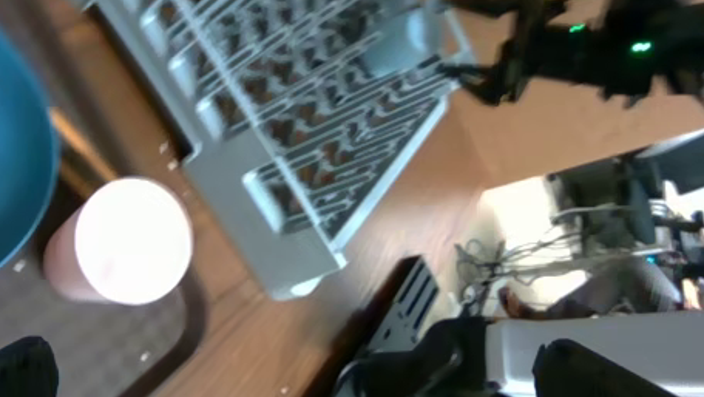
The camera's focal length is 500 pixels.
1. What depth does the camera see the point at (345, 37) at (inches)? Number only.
25.8
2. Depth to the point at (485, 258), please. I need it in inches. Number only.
113.0
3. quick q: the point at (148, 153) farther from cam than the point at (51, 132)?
yep
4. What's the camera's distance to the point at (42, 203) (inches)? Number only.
11.5
